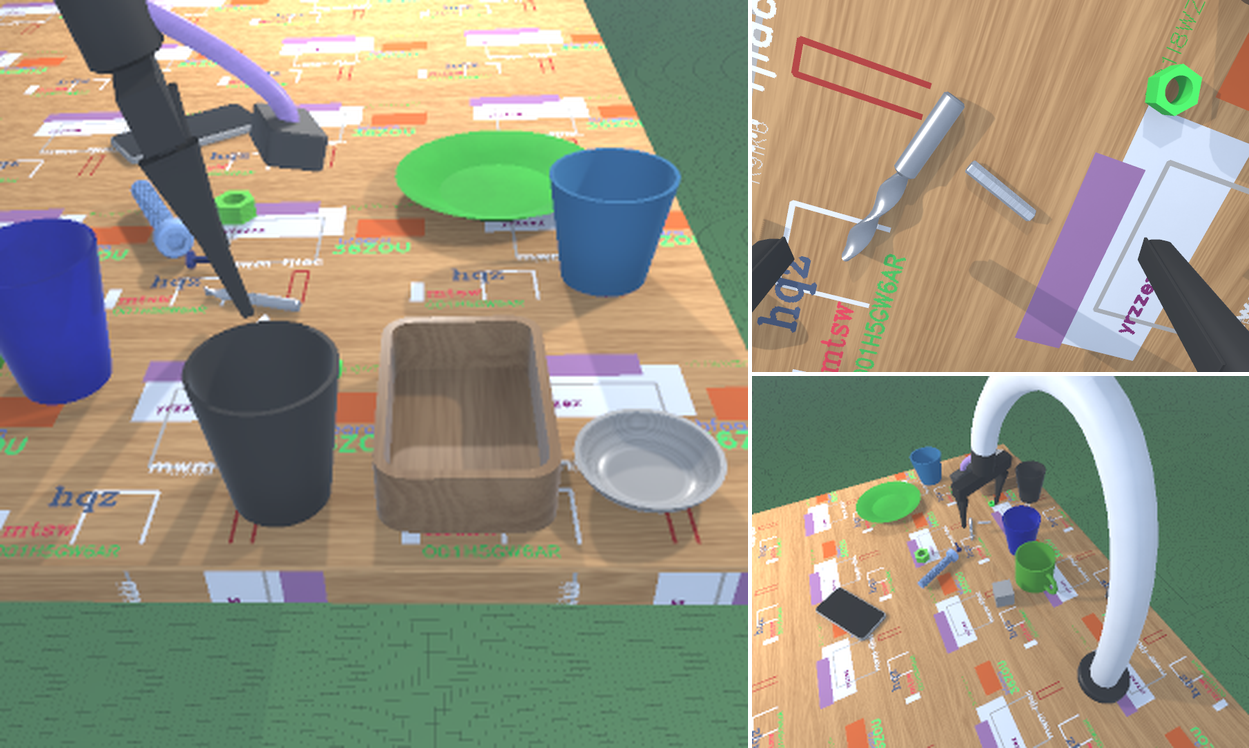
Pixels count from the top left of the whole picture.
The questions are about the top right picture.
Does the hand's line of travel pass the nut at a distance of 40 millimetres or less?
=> No
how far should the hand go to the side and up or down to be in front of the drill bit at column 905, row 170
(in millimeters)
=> Left by 25 millimetres, up by 9 millimetres
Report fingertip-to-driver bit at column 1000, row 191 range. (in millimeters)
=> About 38 millimetres
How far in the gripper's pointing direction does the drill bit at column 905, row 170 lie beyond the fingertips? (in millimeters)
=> About 33 millimetres
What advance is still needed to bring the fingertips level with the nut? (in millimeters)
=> About 51 millimetres
